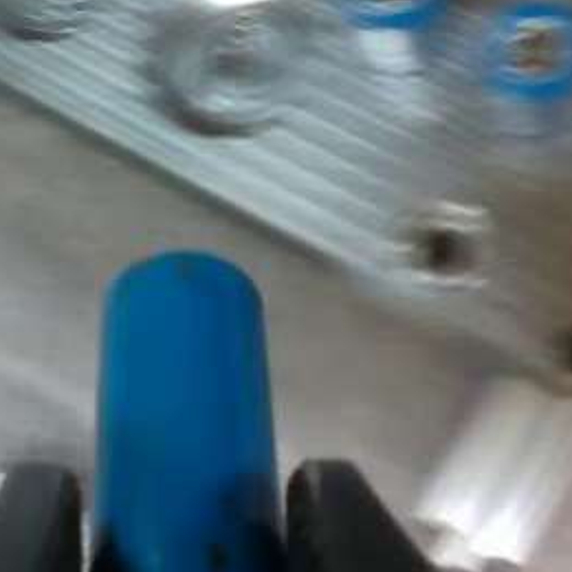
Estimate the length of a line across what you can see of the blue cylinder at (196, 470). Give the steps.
Physical size ~ 1.6 cm
Edges: (97, 479), (275, 463)
Size in the image = sqrt((275 - 97)**2 + (479 - 463)**2) = 179 px
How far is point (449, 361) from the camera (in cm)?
34.2
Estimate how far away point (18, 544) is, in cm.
9.3
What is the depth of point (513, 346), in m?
0.28
